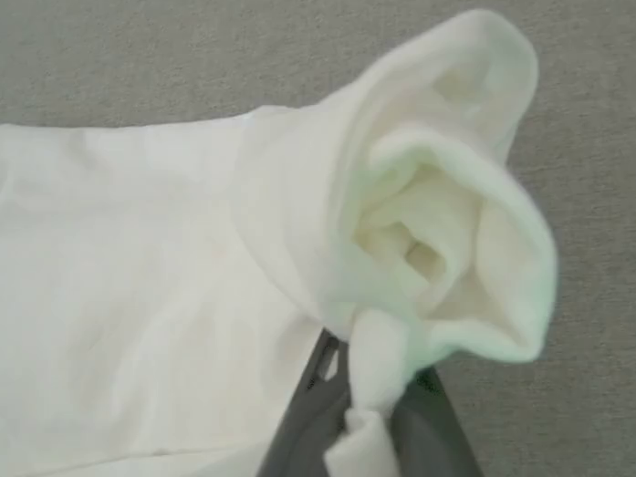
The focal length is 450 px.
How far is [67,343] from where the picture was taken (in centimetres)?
19.9

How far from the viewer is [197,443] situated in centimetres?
17.1

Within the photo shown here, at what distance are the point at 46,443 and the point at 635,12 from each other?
0.999 ft

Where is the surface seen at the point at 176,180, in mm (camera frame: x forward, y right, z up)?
(212, -63, 26)

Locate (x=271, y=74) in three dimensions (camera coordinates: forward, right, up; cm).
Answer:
(23.1, -2.3, 8.1)

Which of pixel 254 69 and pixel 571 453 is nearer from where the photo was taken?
pixel 571 453

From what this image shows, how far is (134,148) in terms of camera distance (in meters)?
0.227

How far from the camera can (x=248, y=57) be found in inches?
9.44

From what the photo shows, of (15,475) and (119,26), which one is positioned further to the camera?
(119,26)

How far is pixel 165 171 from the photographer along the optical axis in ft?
0.709

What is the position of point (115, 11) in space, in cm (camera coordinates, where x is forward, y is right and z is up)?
(30.2, -12.6, 14.2)

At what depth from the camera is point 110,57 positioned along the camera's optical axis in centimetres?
28.2

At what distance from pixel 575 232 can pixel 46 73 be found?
31.4cm

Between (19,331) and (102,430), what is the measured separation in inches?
2.61

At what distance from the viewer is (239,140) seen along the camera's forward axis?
7.99 inches

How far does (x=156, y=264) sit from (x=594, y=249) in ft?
0.571

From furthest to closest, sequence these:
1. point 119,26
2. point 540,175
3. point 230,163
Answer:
point 119,26
point 230,163
point 540,175

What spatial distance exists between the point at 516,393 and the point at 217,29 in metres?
0.235

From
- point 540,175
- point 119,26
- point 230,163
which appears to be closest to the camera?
point 540,175

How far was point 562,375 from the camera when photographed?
0.478 ft

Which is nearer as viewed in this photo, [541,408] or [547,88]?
[541,408]

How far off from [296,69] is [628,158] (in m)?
0.153

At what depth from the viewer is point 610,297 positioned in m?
0.147
